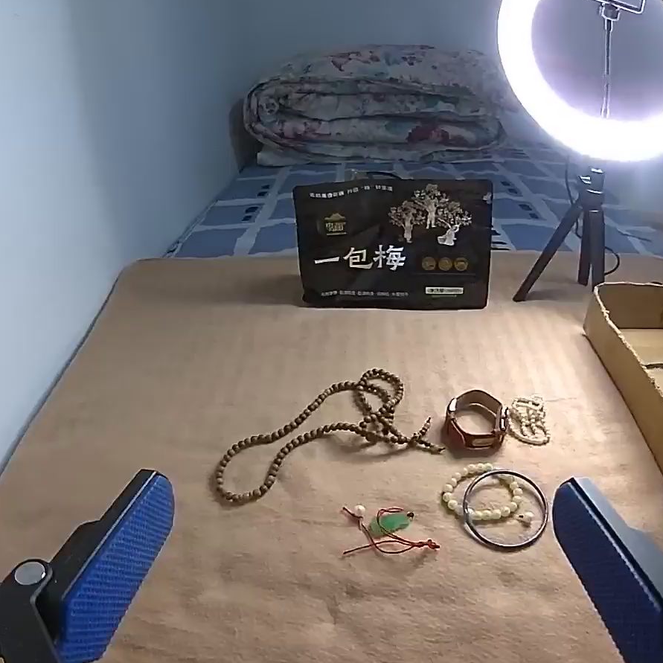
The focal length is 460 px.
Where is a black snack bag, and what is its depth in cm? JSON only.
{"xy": [394, 242], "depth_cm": 54.6}
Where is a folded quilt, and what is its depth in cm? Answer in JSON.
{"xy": [372, 105], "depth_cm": 109.3}
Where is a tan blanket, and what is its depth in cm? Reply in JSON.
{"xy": [283, 659], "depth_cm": 24.5}
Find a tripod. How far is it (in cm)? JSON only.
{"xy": [606, 49], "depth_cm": 36.3}
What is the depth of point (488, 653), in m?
0.241
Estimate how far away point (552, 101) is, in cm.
41.3
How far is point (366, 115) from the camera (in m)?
1.112
